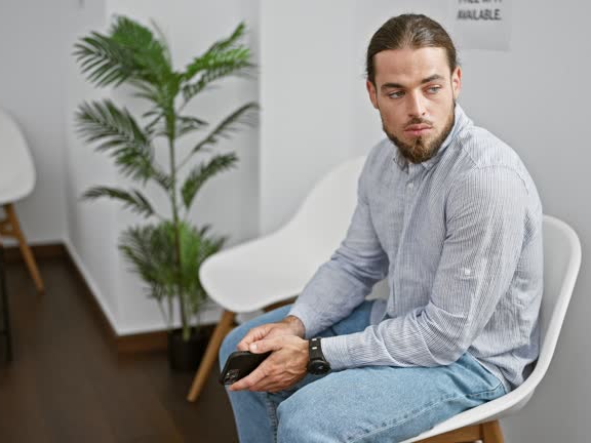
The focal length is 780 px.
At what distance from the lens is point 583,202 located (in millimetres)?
1920

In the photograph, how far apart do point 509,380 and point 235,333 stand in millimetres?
710

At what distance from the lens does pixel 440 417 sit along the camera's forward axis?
158 centimetres

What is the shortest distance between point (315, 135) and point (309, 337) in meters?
1.36

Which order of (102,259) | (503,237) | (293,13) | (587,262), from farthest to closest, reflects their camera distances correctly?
(102,259)
(293,13)
(587,262)
(503,237)

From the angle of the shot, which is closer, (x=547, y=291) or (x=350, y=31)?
(x=547, y=291)

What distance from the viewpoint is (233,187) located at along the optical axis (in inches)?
134

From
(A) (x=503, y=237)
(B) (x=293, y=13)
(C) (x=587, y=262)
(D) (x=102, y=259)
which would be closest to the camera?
(A) (x=503, y=237)

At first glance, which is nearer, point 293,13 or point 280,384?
point 280,384

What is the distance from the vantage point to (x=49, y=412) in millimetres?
2835

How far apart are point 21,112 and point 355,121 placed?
2478 mm

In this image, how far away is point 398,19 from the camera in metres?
1.68

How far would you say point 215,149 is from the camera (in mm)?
3326

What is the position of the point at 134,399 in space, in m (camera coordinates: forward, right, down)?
(2.94, -0.60, 0.66)

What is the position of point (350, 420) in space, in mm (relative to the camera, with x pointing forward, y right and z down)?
(1521, 107, 388)

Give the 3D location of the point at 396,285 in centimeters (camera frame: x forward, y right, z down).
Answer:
(182, 24, 15)

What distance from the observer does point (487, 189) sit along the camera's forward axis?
1.57m

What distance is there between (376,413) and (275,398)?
39cm

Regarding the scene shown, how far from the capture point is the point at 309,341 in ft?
5.70

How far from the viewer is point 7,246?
15.9 feet

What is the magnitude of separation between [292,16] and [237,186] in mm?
773

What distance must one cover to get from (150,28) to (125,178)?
61cm

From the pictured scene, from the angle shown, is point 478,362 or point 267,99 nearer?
point 478,362
